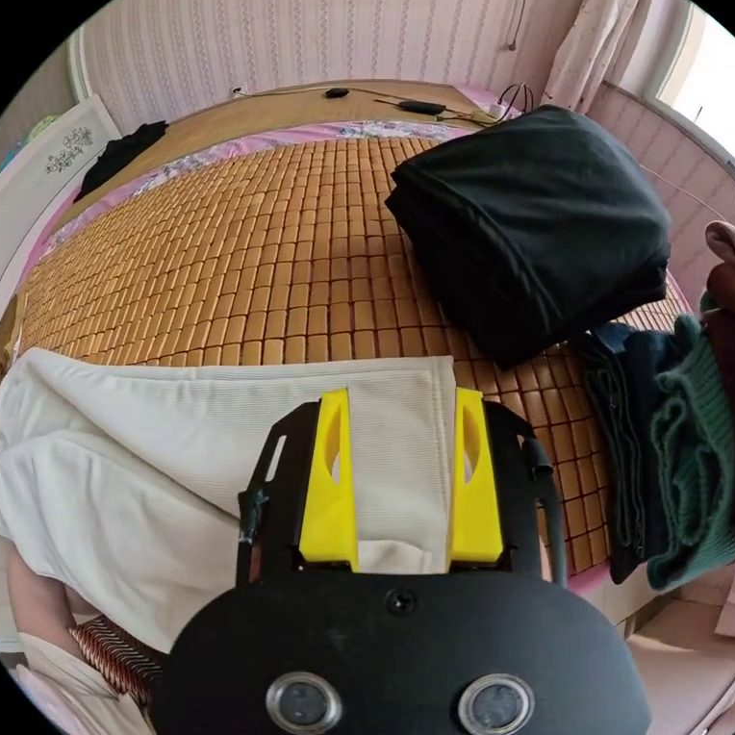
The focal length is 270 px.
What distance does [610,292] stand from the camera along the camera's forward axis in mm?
178

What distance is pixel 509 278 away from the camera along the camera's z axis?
0.654 feet

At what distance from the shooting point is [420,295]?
0.308 meters

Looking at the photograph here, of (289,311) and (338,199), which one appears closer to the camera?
(289,311)

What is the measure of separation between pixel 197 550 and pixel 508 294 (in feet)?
1.227

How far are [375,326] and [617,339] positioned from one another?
10.70 inches

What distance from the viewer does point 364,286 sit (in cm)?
31.8

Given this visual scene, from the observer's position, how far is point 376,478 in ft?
0.743

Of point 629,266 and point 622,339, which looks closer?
point 629,266

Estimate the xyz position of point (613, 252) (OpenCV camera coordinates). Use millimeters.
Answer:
(219, -114, 170)

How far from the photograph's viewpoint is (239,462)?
23.0 cm

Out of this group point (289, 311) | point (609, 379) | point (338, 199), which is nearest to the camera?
point (609, 379)

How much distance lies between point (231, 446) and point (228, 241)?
1.022ft

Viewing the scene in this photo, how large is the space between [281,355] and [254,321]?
61mm

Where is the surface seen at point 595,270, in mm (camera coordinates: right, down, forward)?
(196, -91, 177)

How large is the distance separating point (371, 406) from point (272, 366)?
110 millimetres

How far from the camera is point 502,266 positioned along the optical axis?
20.1cm

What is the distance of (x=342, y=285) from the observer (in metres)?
0.319

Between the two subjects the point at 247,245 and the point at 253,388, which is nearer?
the point at 253,388

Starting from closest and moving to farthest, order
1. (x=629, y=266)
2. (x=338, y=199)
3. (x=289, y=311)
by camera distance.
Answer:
(x=629, y=266) < (x=289, y=311) < (x=338, y=199)

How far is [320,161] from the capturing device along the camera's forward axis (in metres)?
0.475

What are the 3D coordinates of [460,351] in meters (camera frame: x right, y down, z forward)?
(0.098, -0.018, 0.275)

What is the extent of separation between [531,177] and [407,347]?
220mm
